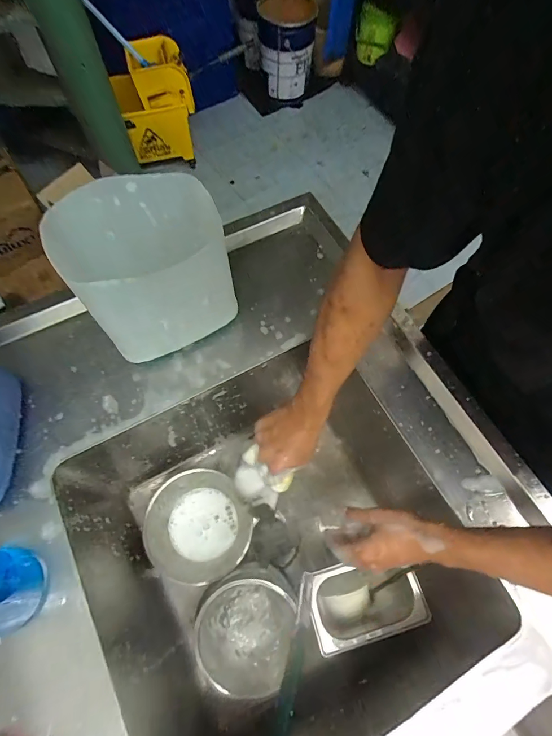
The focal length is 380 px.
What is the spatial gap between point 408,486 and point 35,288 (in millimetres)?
1709

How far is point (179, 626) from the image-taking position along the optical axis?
2.324 ft

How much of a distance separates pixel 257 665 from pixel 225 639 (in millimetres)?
68

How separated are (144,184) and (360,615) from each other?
29.85 inches

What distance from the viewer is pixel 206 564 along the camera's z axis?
2.407 ft

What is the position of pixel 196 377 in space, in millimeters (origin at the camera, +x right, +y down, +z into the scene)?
(-120, 14, 583)

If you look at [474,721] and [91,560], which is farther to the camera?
[91,560]

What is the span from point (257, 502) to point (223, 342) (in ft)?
0.854

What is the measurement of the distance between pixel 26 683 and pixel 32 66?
2082mm

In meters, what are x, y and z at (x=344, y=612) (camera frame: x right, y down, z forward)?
(0.119, 0.427, 0.672)

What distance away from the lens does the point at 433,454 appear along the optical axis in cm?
54.7

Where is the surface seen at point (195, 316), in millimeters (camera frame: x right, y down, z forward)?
(-113, -72, 538)

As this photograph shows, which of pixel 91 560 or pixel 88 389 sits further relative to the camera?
pixel 91 560

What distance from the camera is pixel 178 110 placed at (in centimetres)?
175.6

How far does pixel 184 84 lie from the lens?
1770 millimetres

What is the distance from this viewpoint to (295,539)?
0.790 metres

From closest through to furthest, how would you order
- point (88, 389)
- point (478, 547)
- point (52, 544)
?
1. point (478, 547)
2. point (52, 544)
3. point (88, 389)

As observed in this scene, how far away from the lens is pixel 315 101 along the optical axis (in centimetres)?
234.7

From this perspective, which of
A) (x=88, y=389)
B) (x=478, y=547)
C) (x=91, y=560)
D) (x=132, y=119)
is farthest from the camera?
(x=132, y=119)

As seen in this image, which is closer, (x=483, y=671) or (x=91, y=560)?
(x=483, y=671)

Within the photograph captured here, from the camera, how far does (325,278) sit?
0.660 m

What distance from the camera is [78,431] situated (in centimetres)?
55.6
